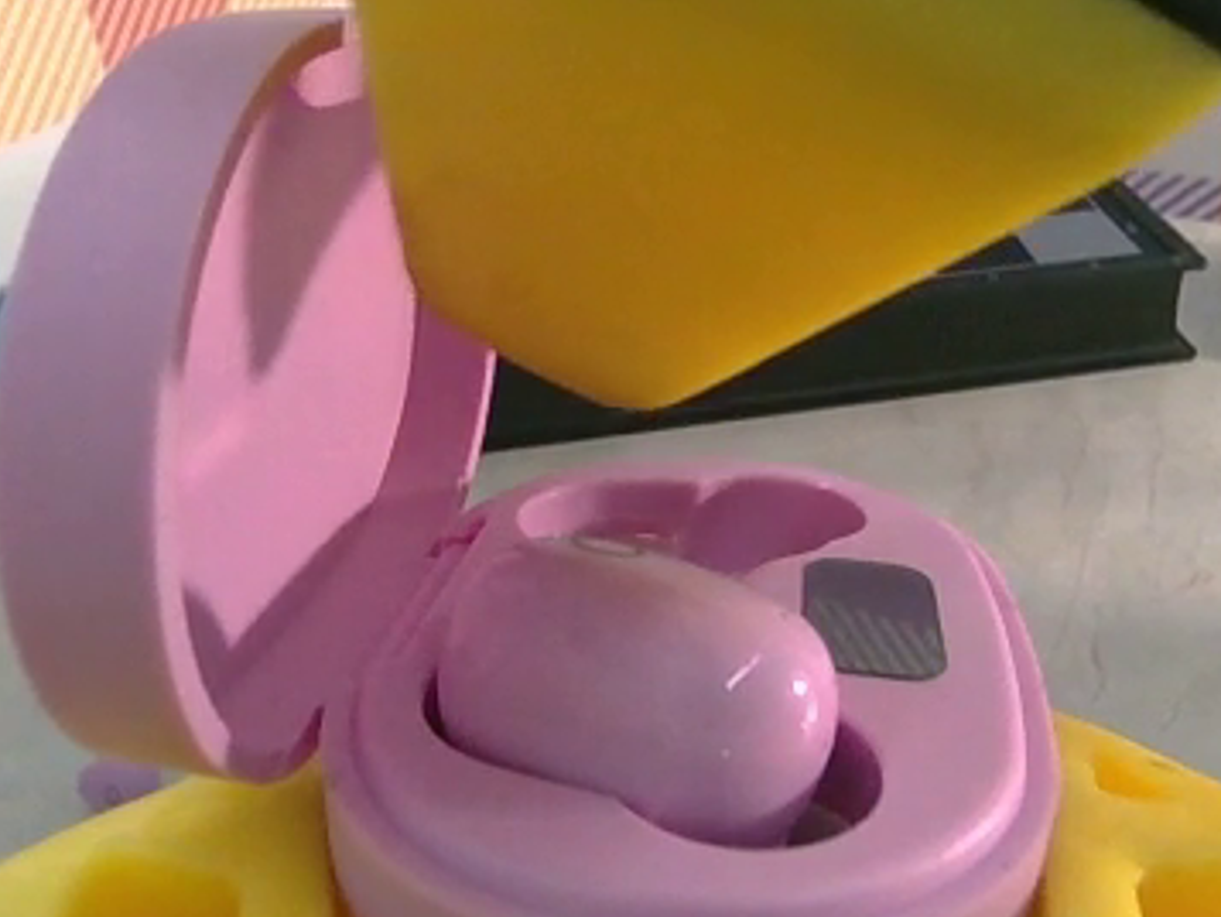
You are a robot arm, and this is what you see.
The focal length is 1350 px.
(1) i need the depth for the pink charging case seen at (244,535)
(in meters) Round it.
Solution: 0.08
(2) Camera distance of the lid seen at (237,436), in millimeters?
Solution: 78
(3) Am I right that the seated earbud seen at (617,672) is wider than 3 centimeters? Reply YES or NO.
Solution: NO
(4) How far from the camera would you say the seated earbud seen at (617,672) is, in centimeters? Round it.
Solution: 7
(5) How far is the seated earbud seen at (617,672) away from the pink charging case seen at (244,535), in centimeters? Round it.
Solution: 3
